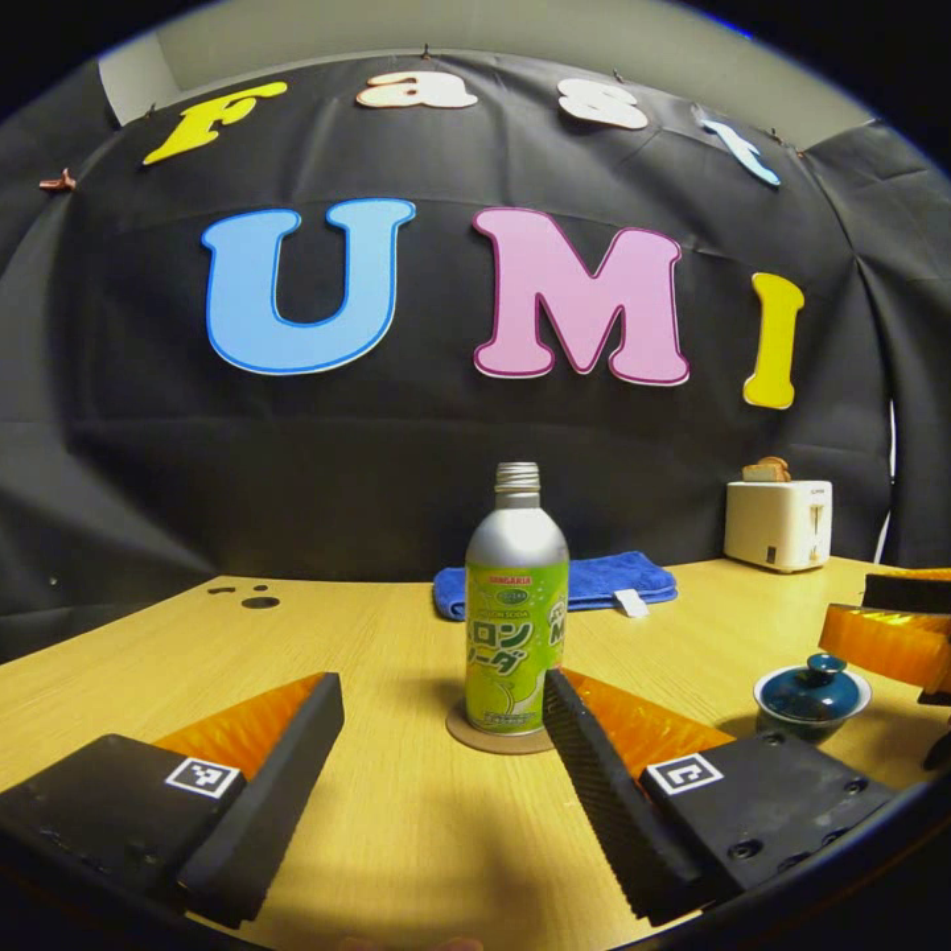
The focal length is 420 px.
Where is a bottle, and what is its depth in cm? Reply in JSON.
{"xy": [521, 552], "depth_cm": 20.9}
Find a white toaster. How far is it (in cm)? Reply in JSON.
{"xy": [778, 513], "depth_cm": 49.5}
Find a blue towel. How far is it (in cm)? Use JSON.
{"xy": [614, 572], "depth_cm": 51.8}
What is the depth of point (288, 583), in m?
0.571
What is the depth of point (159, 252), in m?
0.424
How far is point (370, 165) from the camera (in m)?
0.433
